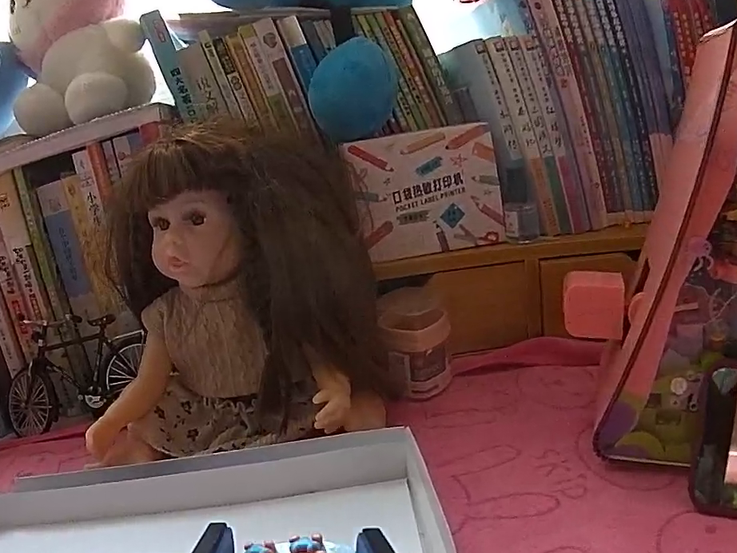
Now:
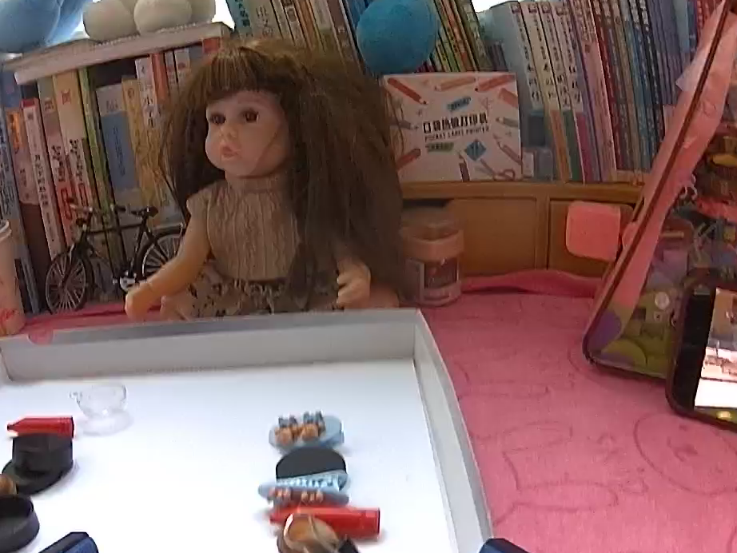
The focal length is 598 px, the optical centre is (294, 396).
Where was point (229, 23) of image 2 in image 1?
[169, 101]
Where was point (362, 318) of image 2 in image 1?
[344, 443]
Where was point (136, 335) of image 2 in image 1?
[101, 479]
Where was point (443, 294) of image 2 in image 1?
[432, 385]
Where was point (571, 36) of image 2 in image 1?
[545, 72]
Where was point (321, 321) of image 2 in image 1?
[299, 450]
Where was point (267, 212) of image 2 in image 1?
[228, 323]
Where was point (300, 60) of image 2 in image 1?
[246, 146]
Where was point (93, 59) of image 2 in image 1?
[27, 158]
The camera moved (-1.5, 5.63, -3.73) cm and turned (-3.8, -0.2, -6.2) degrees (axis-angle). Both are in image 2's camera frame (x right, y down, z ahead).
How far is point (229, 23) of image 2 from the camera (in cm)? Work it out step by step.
Match in image 1: (169, 101)
Lens distortion: too large to triangulate
Estimated depth ≈ 47.0 cm
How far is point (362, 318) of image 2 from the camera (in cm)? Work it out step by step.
Match in image 1: (344, 443)
Lens distortion: small
Without the rotation = (344, 443) rotated by (3.8, 0.2, 6.2) degrees = (343, 409)
Parallax in y = 409 - 318 = 91 px
Pixels from centre = 409 - 396 = 13 px
Depth = (focal length × move down - pixels from centre × move ahead) / parallax = (598 × 5.63 - 13 × (-3.73)) / 91 = (3366.74 - (-48.49)) / 91 = 3415.23 / 91 = 37.5 cm
